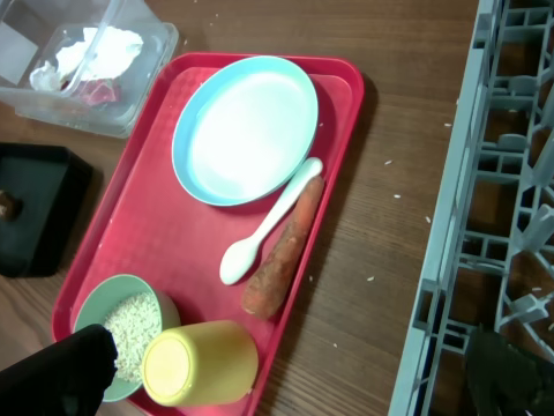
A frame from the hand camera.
The distance between the lens and the spot at pixel (262,280) is 0.334 m.
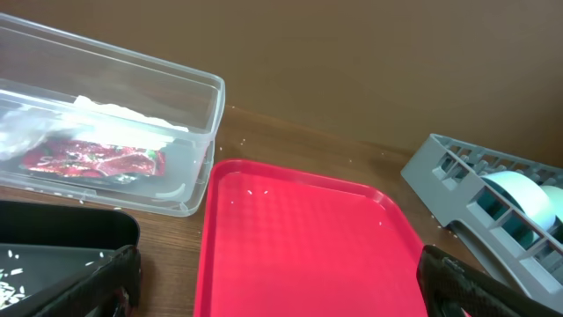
The distance between the lens and the spot at pixel (54,246) is 0.240 m.
